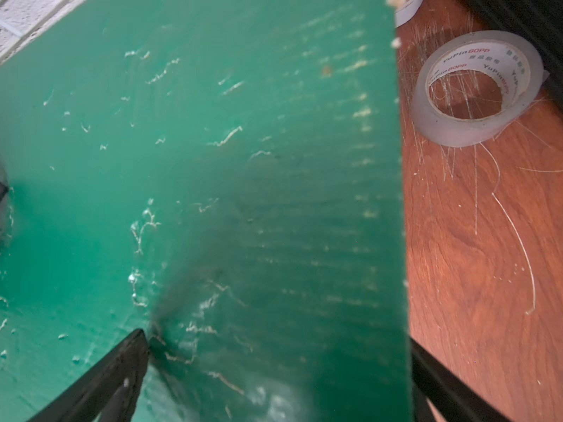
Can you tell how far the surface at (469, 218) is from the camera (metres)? 0.274 metres
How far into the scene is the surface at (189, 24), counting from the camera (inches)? 3.5 inches
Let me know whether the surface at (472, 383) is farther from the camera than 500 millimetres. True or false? false
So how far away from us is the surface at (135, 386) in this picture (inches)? 2.9 inches
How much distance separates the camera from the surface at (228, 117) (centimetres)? 7.9 centimetres
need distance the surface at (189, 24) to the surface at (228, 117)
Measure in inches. 1.6 inches
